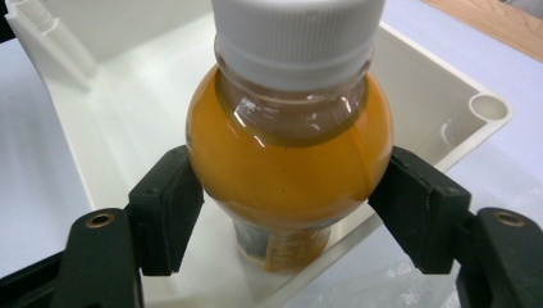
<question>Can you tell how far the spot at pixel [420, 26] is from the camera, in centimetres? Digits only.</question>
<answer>28.9</answer>
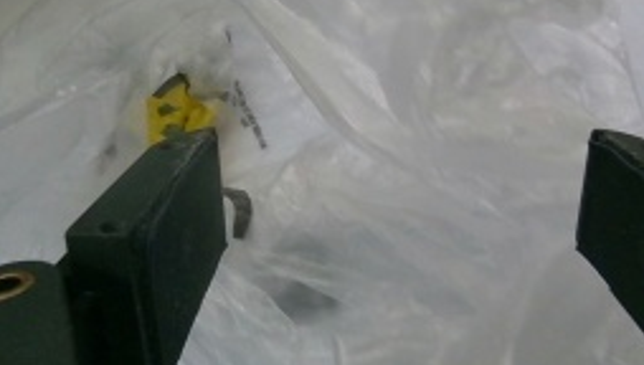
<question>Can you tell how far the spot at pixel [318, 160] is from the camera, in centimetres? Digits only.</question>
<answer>23.0</answer>
